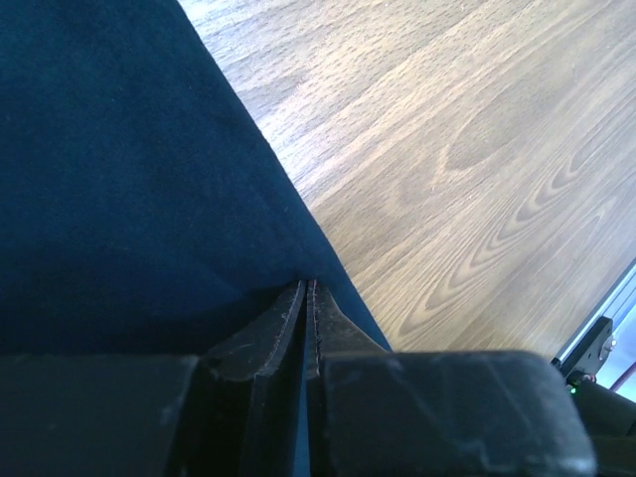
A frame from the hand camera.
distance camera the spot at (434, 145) 6.9 in.
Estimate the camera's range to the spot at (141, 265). 4.6 in.
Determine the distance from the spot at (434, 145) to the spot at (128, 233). 5.2 in.
